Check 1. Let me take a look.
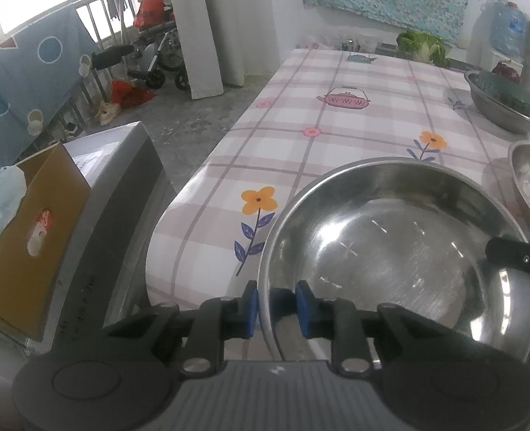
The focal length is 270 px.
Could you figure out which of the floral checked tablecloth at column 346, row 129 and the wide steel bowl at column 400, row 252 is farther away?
floral checked tablecloth
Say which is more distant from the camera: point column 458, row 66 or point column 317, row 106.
point column 458, row 66
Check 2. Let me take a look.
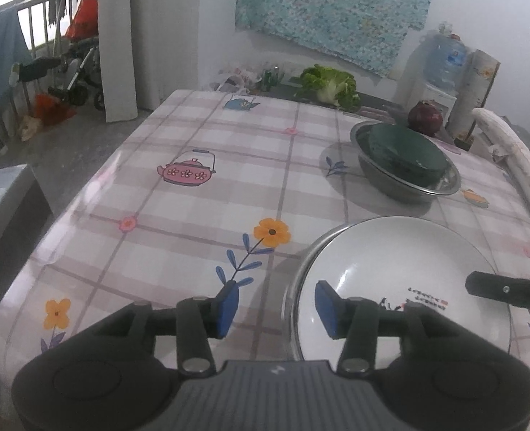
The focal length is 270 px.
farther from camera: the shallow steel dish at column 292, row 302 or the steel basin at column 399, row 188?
steel basin
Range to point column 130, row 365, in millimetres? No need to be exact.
54
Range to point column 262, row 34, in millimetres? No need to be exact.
1702
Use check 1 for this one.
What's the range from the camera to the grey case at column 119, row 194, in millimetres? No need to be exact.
519
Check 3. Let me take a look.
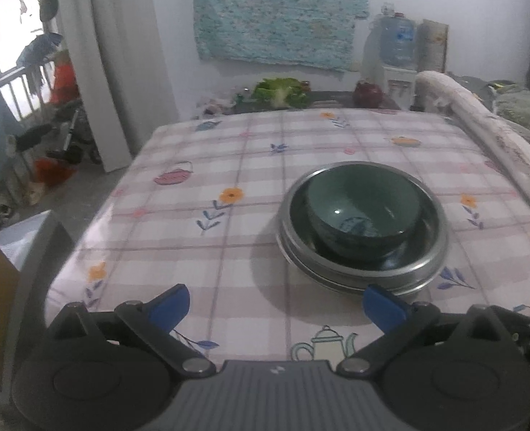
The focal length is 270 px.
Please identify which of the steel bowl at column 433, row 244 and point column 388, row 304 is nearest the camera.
point column 388, row 304
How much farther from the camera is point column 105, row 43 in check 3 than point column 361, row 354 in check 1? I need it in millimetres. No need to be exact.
1106
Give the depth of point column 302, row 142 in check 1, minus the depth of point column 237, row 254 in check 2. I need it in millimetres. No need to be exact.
46
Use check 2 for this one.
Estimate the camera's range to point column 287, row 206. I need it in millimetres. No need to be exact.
289
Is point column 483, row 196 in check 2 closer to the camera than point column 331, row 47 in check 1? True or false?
True.
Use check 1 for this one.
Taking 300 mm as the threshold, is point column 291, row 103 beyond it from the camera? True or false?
True.
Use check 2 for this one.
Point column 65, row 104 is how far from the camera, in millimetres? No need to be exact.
1440
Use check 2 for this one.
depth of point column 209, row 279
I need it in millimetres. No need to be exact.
219
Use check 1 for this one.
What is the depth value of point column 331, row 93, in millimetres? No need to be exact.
363
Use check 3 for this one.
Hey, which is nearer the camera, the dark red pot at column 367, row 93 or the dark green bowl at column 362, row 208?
dark green bowl
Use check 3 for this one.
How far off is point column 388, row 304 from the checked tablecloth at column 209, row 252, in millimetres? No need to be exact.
238
